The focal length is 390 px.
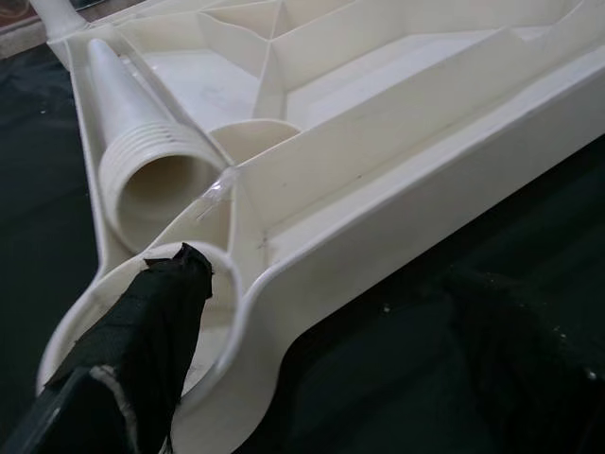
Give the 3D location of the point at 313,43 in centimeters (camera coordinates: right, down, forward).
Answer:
(0.4, -11.4, 23.8)

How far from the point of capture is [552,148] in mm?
139

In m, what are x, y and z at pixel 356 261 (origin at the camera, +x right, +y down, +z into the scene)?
(0.015, 0.010, 0.116)

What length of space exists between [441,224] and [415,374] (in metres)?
0.05

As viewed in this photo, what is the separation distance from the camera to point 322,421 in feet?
0.35

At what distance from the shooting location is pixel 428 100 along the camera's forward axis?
149 mm

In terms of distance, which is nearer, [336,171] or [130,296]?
[130,296]

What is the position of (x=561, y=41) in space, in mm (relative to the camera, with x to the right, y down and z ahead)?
(109, -80, 164)

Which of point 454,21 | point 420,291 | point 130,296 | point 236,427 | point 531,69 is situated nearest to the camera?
point 130,296

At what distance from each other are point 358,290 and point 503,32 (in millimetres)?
117

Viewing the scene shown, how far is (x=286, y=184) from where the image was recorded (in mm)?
138

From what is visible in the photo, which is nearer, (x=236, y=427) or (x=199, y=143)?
(x=236, y=427)

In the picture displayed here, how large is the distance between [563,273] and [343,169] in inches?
3.13

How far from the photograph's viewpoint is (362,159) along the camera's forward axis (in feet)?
0.48

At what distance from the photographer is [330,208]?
14.6 centimetres

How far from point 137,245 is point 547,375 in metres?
0.11

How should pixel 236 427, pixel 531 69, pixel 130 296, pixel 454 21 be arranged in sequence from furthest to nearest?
pixel 454 21 > pixel 531 69 > pixel 236 427 > pixel 130 296

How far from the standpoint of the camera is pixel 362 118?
0.456 ft

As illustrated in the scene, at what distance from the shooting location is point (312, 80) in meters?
0.24

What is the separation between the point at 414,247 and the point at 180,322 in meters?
0.08

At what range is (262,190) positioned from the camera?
0.13 metres

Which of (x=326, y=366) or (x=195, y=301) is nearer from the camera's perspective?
(x=195, y=301)

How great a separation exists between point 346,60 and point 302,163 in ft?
0.48
